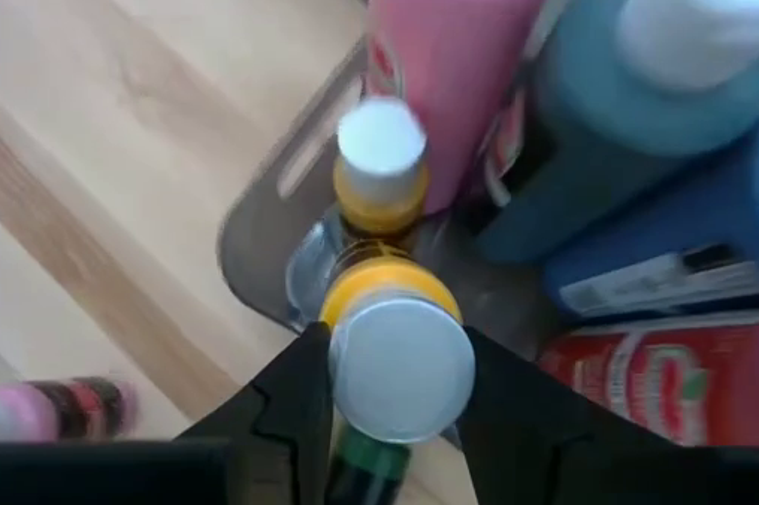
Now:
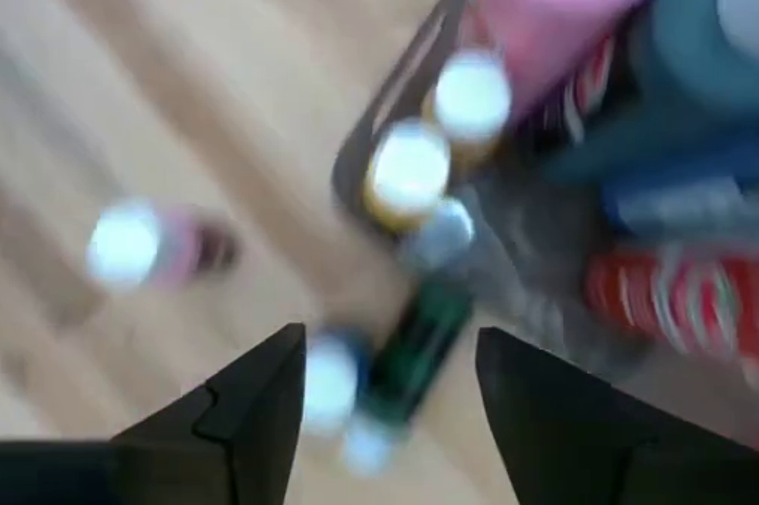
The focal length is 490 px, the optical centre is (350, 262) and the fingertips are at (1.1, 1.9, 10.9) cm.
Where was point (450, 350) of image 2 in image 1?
[392, 502]
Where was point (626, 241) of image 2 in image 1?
[580, 322]
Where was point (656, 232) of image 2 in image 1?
[608, 311]
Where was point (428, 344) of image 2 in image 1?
[364, 504]
